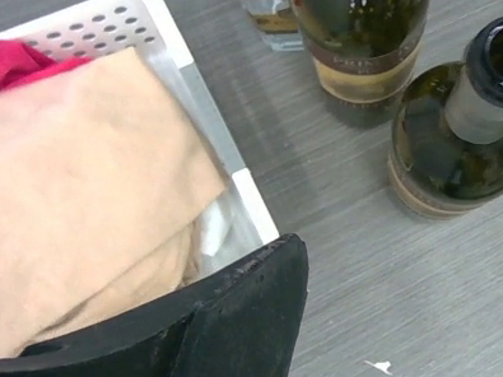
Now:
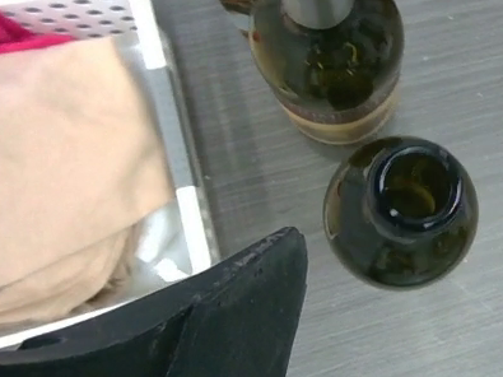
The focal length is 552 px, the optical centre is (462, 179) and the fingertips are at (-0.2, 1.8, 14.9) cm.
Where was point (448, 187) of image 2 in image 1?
out of view
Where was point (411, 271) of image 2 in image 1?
[482, 183]
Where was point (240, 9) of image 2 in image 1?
out of view
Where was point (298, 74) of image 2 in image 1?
[342, 23]
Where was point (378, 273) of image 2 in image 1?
[454, 188]
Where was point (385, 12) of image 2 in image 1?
out of view
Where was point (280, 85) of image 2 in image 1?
[325, 38]
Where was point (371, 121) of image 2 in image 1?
[403, 72]
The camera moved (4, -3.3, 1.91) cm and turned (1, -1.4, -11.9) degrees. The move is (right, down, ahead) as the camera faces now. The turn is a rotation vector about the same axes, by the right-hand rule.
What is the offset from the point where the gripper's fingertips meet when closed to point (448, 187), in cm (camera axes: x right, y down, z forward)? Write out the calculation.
Same point in image 1: out of view, so can't triangulate
Estimated depth ≈ 15.4 cm
Right of the camera = (x − centre x) × depth / focal length = (448 − 462) × 15.4 / 552 = -0.4 cm
Down from the camera = (y − centre y) × depth / focal length = (187 − 179) × 15.4 / 552 = 0.2 cm
Offset = (right, down, depth) − fingertips = (-0.4, 0.2, 15.4) − (-0.2, 1.8, 14.9) = (-0.2, -1.6, 0.5) cm
Between the fingers? maybe
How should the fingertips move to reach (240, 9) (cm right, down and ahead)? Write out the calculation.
Same point in image 1: out of view, so can't triangulate
Estimated depth ≈ 33.1 cm
Right of the camera = (x − centre x) × depth / focal length = (240 − 462) × 33.1 / 552 = -13.3 cm
Down from the camera = (y − centre y) × depth / focal length = (9 − 179) × 33.1 / 552 = -10.2 cm
Offset = (right, down, depth) − fingertips = (-13.3, -10.2, 33.1) − (-0.2, 1.8, 14.9) = (-13.1, -12.0, 18.2) cm
Between the fingers? no
